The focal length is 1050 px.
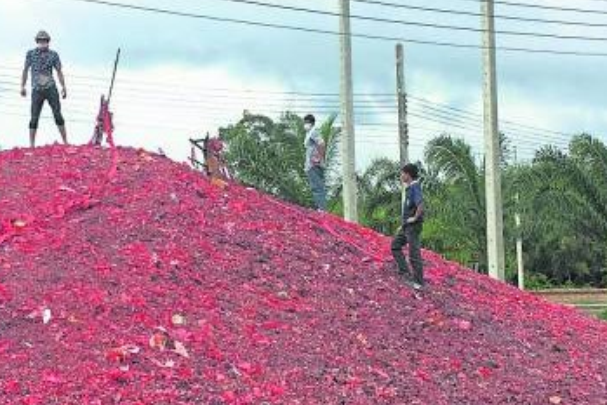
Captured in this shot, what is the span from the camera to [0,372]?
7.78 meters

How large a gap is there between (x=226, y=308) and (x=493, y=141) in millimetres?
8265

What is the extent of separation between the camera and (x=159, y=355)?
835 centimetres

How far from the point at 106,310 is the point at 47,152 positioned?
15.0ft

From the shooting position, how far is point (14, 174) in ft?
40.0

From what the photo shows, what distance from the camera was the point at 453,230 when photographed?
97.0ft

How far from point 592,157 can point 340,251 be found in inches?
519

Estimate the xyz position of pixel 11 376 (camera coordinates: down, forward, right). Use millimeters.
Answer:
(1310, 7740, -2202)

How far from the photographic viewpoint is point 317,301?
10.2m

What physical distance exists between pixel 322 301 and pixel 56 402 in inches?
134

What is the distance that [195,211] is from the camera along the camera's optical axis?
11.3 metres

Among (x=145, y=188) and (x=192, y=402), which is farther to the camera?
(x=145, y=188)

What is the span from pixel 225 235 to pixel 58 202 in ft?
6.07

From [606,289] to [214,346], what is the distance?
29.8 m

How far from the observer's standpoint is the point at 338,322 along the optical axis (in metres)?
9.84

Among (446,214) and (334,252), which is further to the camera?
(446,214)

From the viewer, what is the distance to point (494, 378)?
9.61m

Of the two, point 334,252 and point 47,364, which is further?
point 334,252

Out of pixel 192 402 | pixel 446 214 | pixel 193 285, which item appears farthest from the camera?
pixel 446 214

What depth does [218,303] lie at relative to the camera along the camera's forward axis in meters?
9.47

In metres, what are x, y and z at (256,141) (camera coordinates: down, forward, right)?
(-1.77, 30.71, -1.37)

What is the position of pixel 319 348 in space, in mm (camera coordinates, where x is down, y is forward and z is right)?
(1275, 9158, 137)

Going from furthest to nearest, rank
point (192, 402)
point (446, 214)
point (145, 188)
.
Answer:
1. point (446, 214)
2. point (145, 188)
3. point (192, 402)
